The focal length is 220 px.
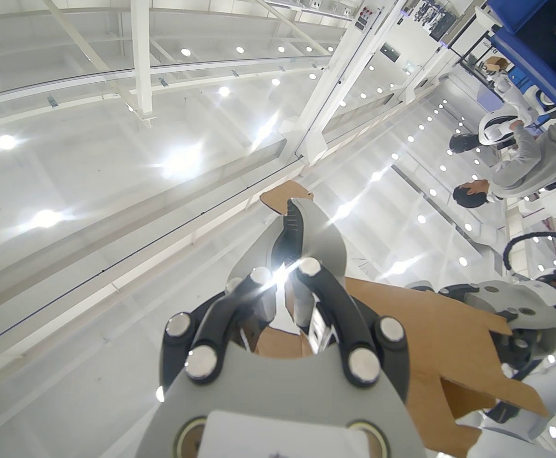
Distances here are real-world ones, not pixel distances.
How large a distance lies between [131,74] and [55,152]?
2047mm

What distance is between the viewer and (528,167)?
1286 mm

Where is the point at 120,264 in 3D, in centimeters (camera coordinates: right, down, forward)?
(-247.9, 56.9, 348.7)

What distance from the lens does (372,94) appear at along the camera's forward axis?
22.110 ft

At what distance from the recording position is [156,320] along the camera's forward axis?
12.687 ft

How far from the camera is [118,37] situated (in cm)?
408.9

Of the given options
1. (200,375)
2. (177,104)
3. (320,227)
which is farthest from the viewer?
(177,104)

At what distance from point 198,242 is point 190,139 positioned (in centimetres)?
231.2

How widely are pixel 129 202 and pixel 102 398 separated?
317.3 centimetres

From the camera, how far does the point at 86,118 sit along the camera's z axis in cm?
397.4

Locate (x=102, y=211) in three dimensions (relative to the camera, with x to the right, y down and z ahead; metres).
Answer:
(-3.056, -0.296, 3.777)

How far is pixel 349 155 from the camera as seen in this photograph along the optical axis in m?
6.354

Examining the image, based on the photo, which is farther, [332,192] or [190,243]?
[332,192]

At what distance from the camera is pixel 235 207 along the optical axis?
464.1cm

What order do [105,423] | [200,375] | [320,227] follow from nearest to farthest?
[200,375] → [320,227] → [105,423]

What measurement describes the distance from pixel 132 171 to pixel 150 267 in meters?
1.868

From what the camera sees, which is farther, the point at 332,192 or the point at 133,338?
the point at 332,192

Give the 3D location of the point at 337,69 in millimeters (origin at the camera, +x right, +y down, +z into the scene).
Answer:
(1429, -3728, 4822)

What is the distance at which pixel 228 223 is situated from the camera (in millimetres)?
4837

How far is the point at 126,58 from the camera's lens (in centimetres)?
430.9

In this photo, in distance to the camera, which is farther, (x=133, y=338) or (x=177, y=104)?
(x=177, y=104)

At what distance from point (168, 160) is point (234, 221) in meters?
1.887

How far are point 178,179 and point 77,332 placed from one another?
316.1 cm
